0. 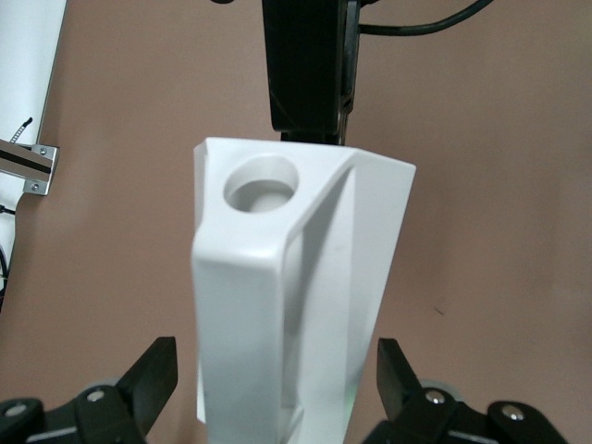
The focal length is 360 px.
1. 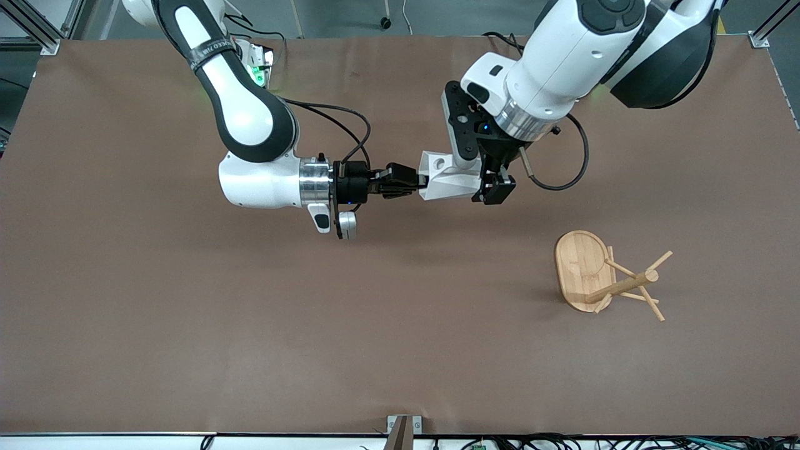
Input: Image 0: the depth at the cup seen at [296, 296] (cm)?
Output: roughly 10.4 centimetres
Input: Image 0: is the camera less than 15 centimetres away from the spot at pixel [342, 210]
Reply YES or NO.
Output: YES
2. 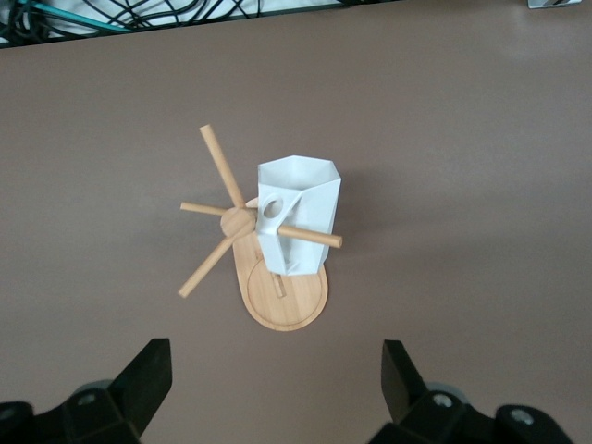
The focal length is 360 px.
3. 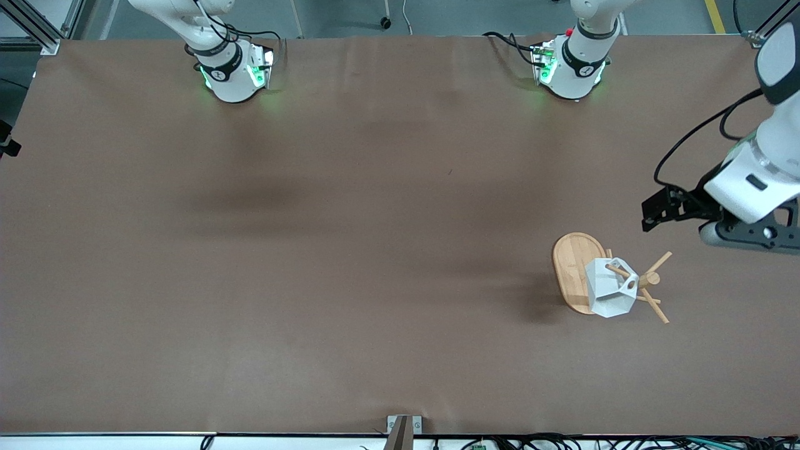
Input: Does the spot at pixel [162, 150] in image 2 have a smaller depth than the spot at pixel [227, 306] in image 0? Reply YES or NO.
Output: NO
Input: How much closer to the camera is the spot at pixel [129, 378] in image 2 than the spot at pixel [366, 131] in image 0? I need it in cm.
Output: 46.2 centimetres
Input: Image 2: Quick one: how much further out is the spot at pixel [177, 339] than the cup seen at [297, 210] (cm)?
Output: roughly 26.3 centimetres
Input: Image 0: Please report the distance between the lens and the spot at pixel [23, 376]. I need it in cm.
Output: roughly 55.3 centimetres
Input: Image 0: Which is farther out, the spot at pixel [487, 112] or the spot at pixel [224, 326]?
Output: the spot at pixel [487, 112]
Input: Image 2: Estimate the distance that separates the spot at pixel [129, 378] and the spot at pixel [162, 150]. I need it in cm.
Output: roughly 51.4 centimetres
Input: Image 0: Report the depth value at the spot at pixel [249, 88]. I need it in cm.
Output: roughly 58.4 centimetres
